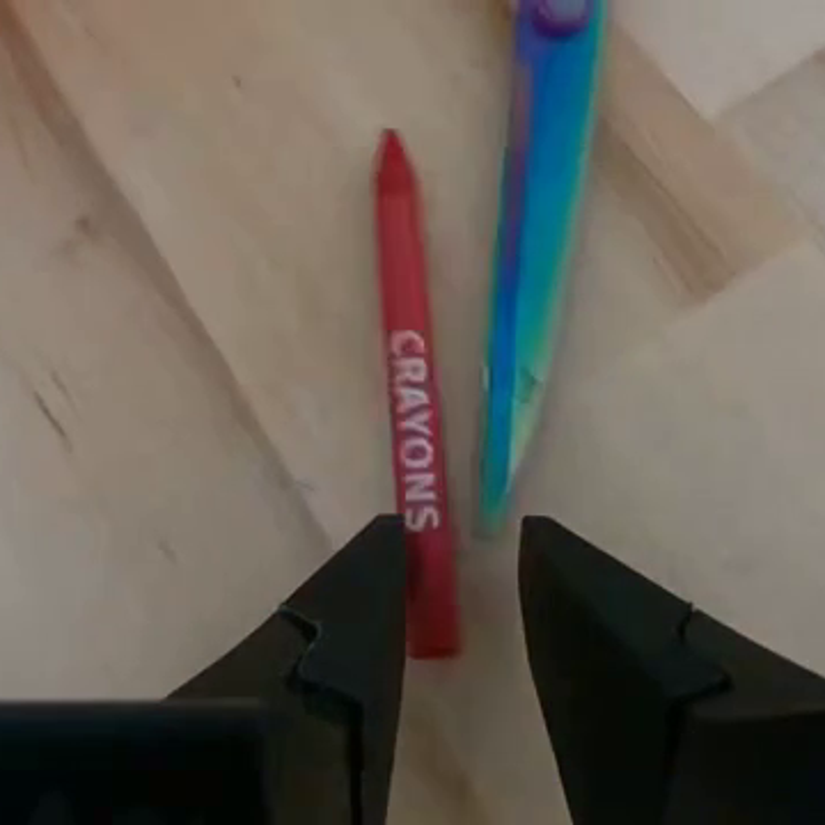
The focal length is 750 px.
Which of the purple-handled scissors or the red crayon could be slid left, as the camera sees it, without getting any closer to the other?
The red crayon.
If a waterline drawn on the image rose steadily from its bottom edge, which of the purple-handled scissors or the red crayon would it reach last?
The purple-handled scissors.
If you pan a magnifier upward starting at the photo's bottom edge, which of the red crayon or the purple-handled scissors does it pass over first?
The red crayon.
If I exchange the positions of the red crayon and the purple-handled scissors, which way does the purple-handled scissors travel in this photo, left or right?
Left.
